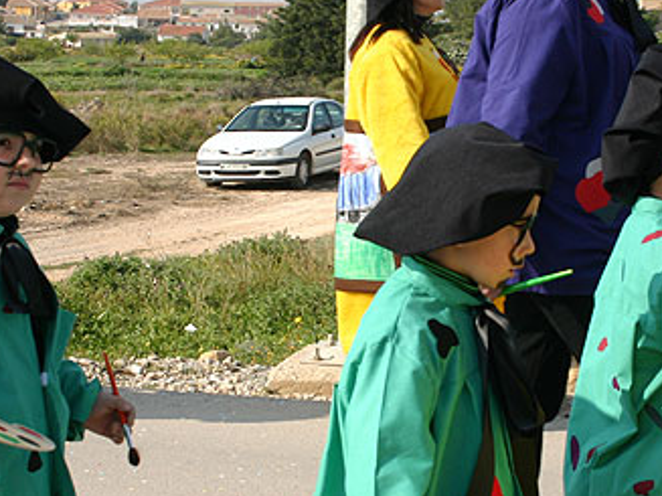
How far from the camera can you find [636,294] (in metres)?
3.20

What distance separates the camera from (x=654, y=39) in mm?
4403

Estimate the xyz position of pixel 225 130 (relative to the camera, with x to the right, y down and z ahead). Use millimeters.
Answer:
(-1890, -2110, 24903)

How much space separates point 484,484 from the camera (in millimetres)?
2685

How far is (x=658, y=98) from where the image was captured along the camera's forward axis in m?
3.35

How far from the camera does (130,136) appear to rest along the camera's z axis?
101 ft

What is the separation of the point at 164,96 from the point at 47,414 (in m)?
43.4

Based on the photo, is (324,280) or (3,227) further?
(324,280)

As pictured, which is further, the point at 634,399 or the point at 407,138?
the point at 407,138

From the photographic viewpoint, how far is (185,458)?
6.06m

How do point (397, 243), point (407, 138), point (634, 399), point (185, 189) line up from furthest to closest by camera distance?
point (185, 189) > point (407, 138) > point (634, 399) > point (397, 243)

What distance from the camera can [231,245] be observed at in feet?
43.8

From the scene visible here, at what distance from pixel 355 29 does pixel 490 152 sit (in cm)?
505

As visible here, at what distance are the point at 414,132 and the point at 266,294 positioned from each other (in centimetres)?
496

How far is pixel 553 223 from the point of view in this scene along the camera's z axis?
4.11 m

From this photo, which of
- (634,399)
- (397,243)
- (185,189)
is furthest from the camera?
(185,189)

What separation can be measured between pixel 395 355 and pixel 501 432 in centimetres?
33

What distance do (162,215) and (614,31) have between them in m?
16.6

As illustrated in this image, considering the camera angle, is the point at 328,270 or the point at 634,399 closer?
the point at 634,399

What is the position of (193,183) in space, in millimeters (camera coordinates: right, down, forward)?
(-2461, -1159, 24812)

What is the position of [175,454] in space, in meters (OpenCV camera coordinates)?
(-0.69, 0.91, 6.12)

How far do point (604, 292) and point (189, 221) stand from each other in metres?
16.8

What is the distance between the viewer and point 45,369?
3.17 metres
